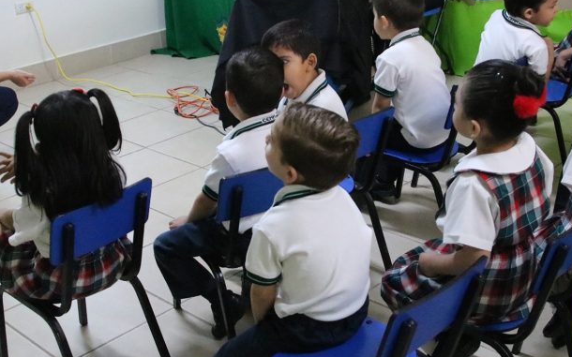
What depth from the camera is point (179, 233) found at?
2.08 metres

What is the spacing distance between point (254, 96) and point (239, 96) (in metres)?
0.04

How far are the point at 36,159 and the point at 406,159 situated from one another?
1.30 metres

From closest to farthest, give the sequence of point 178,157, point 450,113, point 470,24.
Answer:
point 450,113 < point 178,157 < point 470,24

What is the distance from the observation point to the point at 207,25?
5001mm

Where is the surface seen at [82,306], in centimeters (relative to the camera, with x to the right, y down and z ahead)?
(-61, 38, 226)

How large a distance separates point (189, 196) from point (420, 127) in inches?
41.9

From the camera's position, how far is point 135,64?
499cm

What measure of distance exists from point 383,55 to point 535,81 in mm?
981

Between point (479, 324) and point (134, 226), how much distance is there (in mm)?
858

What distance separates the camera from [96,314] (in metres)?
2.36

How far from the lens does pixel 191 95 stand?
431 centimetres

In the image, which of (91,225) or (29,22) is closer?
(91,225)

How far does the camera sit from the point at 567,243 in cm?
152

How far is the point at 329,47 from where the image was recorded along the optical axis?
3.54 m

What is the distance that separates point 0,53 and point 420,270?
3.48 m

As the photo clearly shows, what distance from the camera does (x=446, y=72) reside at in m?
4.59

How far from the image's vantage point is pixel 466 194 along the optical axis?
1.56 metres

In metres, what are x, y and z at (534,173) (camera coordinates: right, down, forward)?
(0.55, -0.01, 1.62)

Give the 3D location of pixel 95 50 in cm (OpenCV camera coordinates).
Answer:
(-126, -85, 487)

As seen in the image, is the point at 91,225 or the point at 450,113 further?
the point at 450,113

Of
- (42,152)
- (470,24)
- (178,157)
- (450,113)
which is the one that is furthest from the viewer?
(470,24)

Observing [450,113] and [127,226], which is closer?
[127,226]
